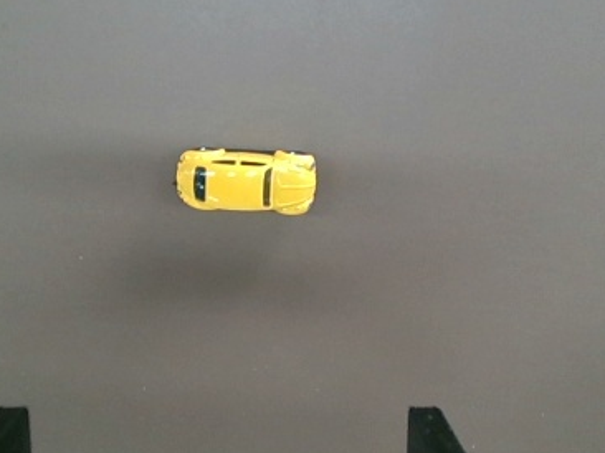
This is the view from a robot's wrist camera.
fingertips to the yellow beetle car along approach axis = 11 inches
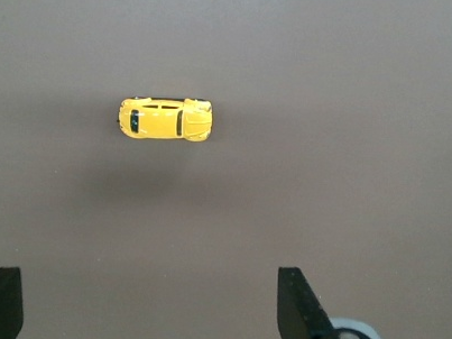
fingertips to the yellow beetle car along approach axis = 12 inches
